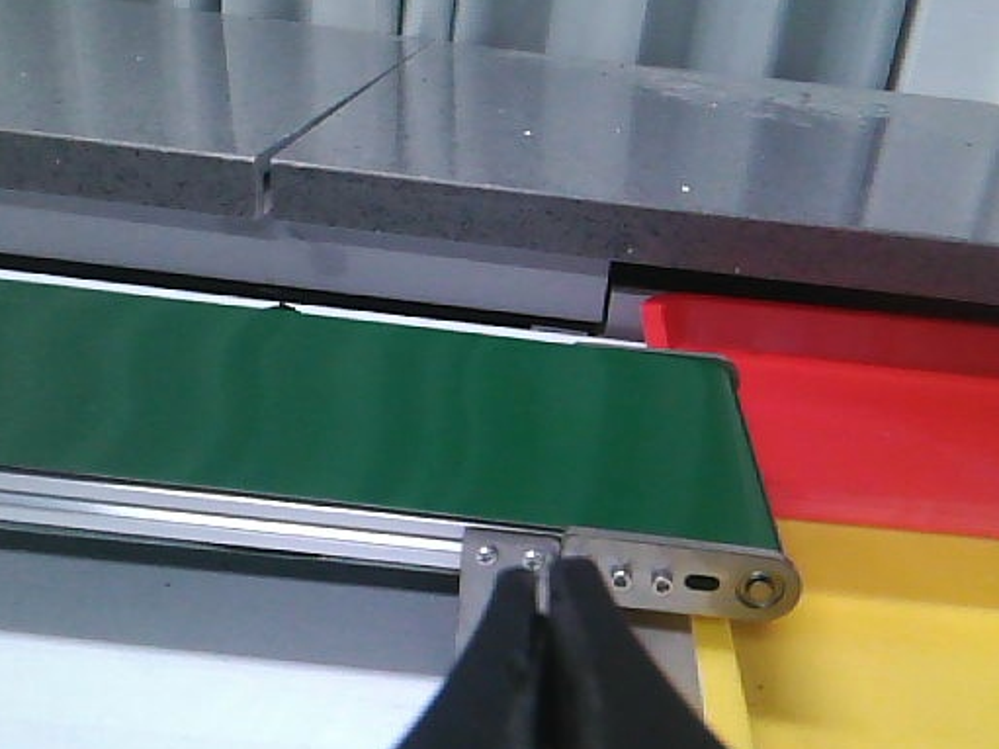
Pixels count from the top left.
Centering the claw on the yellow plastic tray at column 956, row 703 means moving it 15.1 cm to the right and 17.0 cm down.
